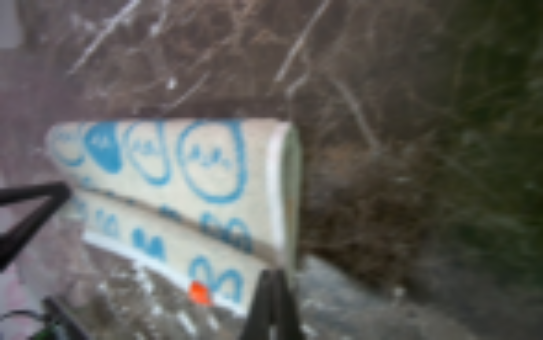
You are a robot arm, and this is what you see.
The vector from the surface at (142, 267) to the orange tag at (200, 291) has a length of 4.4 in.
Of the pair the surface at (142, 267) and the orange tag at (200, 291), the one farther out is the surface at (142, 267).
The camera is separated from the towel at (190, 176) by 4.5 in.
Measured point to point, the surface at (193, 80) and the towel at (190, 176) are 2.4 in apart.
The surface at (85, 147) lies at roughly 6.5 in from the camera.
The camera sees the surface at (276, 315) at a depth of 2.5 in.
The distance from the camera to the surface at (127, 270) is 8.6 in.
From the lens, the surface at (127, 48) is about 6.1 in away.
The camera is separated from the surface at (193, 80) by 5.1 in.
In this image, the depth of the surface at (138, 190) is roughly 5.9 in.
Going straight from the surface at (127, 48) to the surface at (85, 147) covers 3.4 in.
